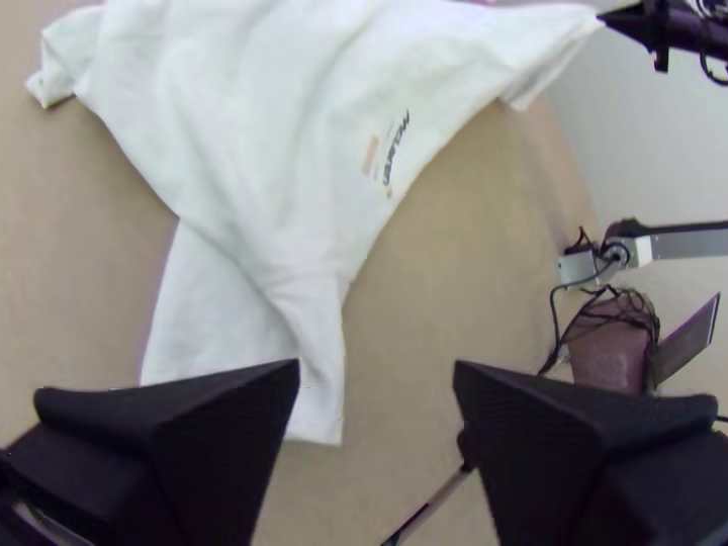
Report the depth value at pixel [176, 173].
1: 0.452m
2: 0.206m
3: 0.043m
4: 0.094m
2

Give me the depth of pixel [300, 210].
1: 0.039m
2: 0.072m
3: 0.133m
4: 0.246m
4

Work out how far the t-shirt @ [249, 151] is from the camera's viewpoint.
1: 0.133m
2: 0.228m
2

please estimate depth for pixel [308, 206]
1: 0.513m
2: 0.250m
2

